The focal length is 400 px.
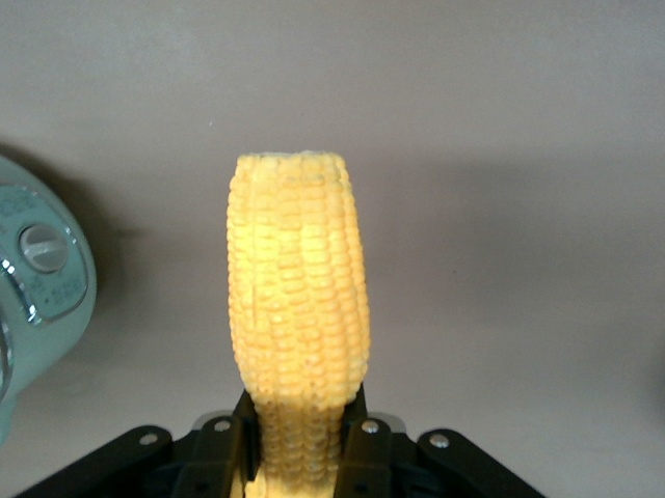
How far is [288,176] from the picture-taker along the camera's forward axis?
0.393 feet

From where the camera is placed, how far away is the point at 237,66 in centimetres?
35.5

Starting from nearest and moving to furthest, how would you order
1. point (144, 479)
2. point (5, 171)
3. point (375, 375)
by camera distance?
1. point (144, 479)
2. point (5, 171)
3. point (375, 375)

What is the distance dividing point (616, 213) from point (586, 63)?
0.495ft

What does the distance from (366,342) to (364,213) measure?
282mm

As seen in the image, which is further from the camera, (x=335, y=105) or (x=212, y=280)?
(x=212, y=280)

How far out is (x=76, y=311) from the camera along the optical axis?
0.363m

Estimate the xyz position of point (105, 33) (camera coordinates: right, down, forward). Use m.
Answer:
(-0.199, -0.188, 0.345)

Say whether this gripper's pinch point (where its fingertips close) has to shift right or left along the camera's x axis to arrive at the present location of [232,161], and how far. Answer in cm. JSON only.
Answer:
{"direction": "left", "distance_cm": 8.7}

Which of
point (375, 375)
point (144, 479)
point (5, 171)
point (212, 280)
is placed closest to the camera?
point (144, 479)

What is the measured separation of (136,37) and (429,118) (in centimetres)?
26.9

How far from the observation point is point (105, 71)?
0.355m

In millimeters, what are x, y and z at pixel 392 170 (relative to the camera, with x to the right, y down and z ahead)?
(55, -77, 388)

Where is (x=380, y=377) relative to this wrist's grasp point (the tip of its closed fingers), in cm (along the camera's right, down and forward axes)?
(6.5, 9.0, 31.0)

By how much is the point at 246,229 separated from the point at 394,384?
0.406 meters

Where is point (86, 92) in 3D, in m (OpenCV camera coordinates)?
(-0.225, -0.144, 0.361)

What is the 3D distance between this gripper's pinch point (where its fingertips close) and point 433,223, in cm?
28.1

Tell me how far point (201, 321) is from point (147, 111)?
0.729 ft

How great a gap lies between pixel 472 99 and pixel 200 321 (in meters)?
0.360

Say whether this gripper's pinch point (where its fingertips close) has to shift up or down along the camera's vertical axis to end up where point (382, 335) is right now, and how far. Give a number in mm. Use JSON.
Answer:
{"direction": "down", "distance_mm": 36}

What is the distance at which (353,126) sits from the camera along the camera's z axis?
0.373 metres

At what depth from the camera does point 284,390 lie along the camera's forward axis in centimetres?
12.2

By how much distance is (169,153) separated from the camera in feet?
1.249

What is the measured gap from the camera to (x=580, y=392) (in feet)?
1.587

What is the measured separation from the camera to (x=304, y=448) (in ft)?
0.409

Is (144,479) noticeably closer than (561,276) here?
Yes
